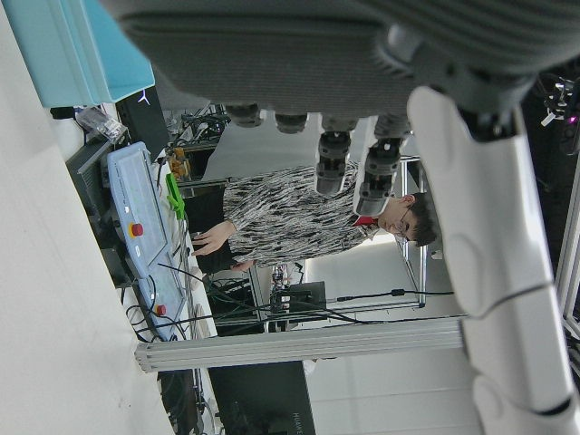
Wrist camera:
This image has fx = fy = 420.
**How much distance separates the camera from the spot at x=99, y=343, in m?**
about 0.796 m

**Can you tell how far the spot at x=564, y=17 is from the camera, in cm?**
about 5.8 cm

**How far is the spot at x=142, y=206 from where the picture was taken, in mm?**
about 1022 mm

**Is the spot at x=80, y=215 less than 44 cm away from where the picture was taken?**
no

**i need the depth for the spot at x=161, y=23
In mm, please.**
about 77 mm

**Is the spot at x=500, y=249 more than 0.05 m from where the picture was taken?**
yes

